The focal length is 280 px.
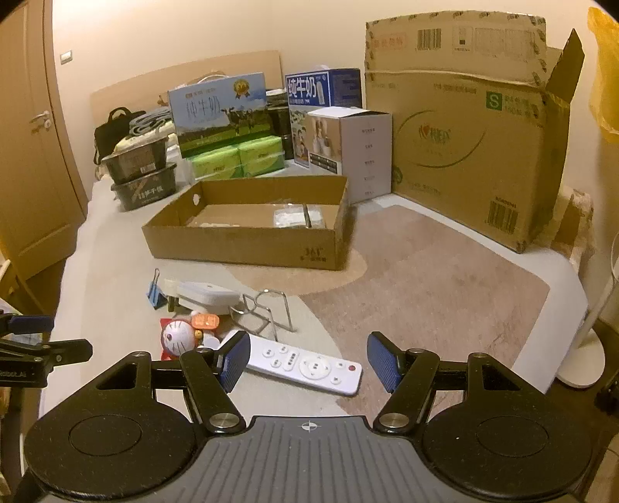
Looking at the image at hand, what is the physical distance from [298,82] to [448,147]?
0.437 m

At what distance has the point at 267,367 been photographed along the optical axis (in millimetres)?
265

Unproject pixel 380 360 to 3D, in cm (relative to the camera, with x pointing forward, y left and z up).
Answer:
(10.4, -2.7, -3.5)

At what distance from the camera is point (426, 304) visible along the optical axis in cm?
33.3

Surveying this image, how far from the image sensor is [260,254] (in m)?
0.409

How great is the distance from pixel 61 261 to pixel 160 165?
1.540m

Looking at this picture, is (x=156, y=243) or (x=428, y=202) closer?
(x=156, y=243)

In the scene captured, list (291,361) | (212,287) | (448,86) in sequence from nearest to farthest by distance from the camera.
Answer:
(291,361), (212,287), (448,86)

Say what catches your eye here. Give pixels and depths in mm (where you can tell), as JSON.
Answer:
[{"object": "blue binder clip", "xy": [156, 295], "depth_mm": 365}, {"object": "red Doraemon toy", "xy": [180, 336], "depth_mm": 269}, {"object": "white flat case", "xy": [207, 296], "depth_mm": 301}, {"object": "open shallow cardboard box", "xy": [248, 247], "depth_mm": 407}, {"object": "white remote", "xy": [306, 365], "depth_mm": 268}, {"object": "wire stand", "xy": [267, 309]}]

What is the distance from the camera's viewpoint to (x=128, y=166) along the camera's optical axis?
0.628 metres

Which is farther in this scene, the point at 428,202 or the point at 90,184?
the point at 90,184

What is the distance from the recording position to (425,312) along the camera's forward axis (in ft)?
1.059

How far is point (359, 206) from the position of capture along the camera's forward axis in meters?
0.559

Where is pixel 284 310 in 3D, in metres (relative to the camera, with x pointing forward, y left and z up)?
(0.347, 0.030, -0.052)

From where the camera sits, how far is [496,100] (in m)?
0.310

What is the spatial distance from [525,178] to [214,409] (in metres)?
0.470

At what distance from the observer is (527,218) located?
1.164 feet

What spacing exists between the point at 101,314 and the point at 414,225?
0.541 m
